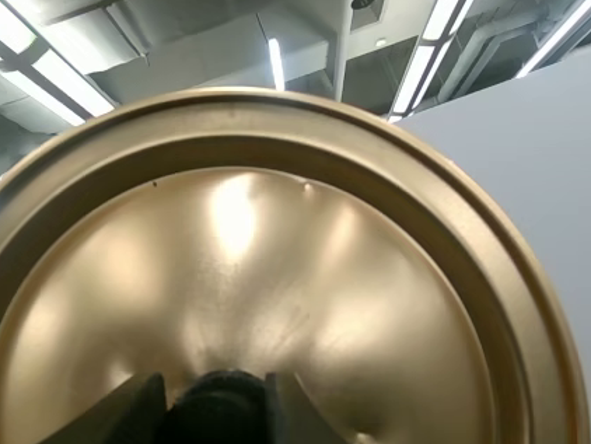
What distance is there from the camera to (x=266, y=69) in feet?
12.99

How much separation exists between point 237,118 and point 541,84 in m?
0.42

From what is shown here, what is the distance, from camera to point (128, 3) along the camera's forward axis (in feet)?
7.34

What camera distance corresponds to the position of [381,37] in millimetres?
3907

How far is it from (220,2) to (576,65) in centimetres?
218.9

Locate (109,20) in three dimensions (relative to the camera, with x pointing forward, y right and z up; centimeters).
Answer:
(230.9, -78.1, 84.6)

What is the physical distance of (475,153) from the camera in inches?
18.97

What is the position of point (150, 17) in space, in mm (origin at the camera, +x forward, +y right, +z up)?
(2379, -626, 880)

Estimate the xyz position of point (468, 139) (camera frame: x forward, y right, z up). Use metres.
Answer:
(0.486, 0.150, 0.071)

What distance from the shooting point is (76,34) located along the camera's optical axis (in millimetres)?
2317

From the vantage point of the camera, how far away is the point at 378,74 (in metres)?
4.72

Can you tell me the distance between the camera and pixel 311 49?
3.90m

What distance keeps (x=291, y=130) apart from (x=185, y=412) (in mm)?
80

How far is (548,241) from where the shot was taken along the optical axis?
0.46m

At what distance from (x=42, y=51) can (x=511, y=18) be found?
10.718 ft

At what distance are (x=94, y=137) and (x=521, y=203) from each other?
0.40 metres

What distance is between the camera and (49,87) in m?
2.38
